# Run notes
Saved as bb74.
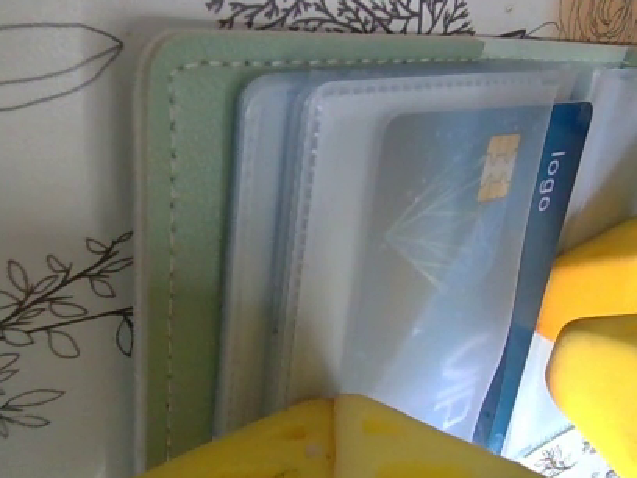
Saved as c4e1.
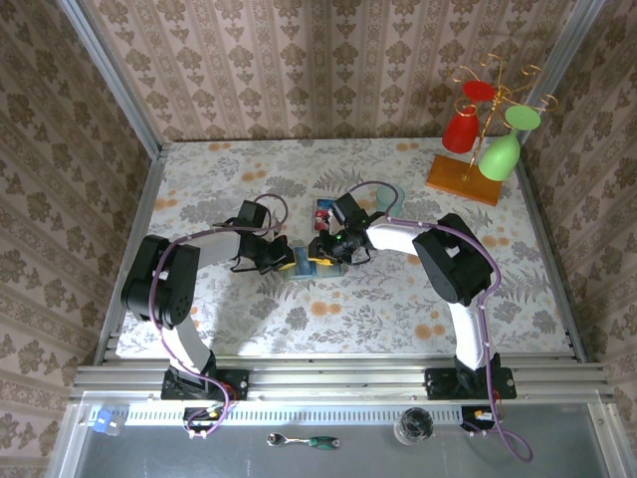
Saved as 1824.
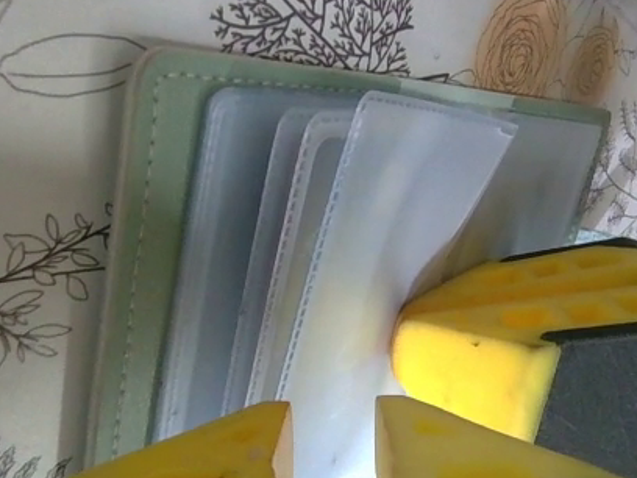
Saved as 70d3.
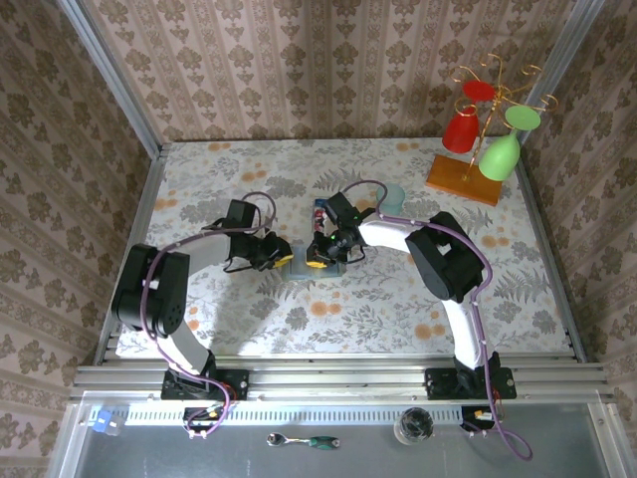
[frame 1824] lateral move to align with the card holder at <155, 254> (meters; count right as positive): -0.030
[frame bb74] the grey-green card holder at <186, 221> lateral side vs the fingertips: left
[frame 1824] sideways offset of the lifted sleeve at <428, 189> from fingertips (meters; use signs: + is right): +0.020
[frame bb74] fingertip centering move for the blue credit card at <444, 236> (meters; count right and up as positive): (+0.017, +0.025)
